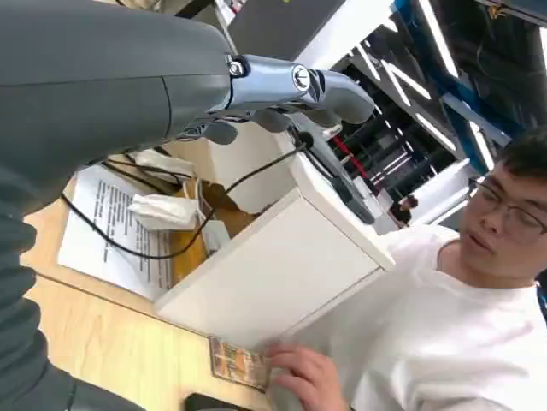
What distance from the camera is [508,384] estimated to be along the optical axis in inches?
18.68

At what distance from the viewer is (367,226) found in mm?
481

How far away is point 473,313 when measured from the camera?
538 millimetres

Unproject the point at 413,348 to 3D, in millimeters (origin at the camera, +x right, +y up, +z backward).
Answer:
(205, -209, -538)

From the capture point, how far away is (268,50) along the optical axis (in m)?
0.494

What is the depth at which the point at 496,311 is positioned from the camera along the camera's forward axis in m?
0.532

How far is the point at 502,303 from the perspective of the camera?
535 mm

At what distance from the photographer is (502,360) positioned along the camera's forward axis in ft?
1.612

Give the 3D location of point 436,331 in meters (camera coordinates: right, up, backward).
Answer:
(0.240, -0.186, -0.541)

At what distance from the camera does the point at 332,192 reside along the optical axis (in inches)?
16.73

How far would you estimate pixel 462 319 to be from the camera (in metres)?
0.538
